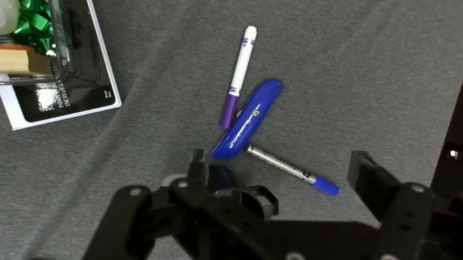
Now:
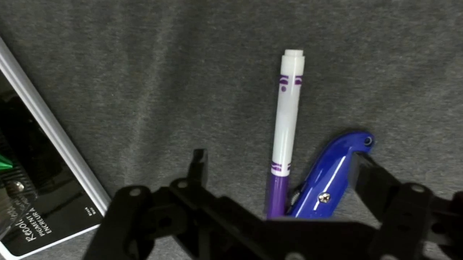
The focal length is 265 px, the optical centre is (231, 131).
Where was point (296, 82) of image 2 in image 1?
[251, 43]
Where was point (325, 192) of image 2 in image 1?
[257, 109]
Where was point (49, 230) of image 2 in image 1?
[68, 104]
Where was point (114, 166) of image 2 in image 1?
[128, 72]
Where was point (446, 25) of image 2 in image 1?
[318, 38]
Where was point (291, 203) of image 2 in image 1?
[236, 116]
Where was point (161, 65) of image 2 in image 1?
[179, 15]
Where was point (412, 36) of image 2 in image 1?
[304, 39]
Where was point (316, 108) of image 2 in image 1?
[257, 63]
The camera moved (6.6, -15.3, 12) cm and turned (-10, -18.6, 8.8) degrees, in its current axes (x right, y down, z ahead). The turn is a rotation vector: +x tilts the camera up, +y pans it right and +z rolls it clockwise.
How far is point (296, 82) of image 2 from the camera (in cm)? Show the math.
In image 1: (251, 43)
Lens distortion: small
Corrected for the turn = (251, 43) rotated by (10, 18.6, -8.8) degrees = (328, -31)
Shift in y = -31 - 82 = -113 px
Pixels from centre = -31 - 131 = -162 px
Depth = (focal length * move down - pixels from centre * move ahead) / shift = (265 * (-15.3) - (-162) * 12) / (-113) = (-4054.5 - (-1944)) / (-113) = -2110.5 / (-113) = 18.7 cm
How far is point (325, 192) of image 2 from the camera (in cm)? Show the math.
In image 1: (257, 109)
Lens distortion: small
Corrected for the turn = (257, 109) rotated by (10, 18.6, -8.8) degrees = (344, 45)
Shift in y = 45 - 192 = -147 px
Pixels from centre = 45 - 131 = -86 px
Depth = (focal length * move down - pixels from centre * move ahead) / shift = (265 * (-15.3) - (-86) * 12) / (-147) = (-4054.5 - (-1032)) / (-147) = -3022.5 / (-147) = 20.6 cm
